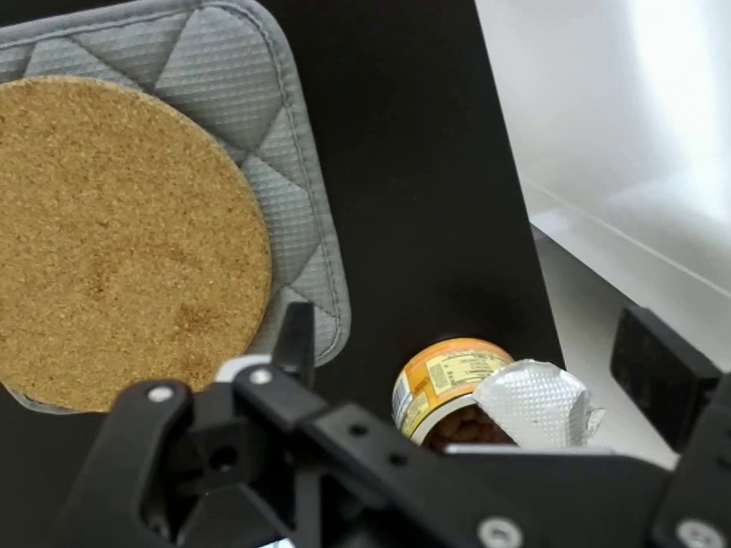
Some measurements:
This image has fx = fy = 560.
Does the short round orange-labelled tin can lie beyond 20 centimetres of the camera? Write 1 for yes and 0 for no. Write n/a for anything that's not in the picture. 1
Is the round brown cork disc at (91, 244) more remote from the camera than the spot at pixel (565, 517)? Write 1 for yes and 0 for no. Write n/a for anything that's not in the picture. 1
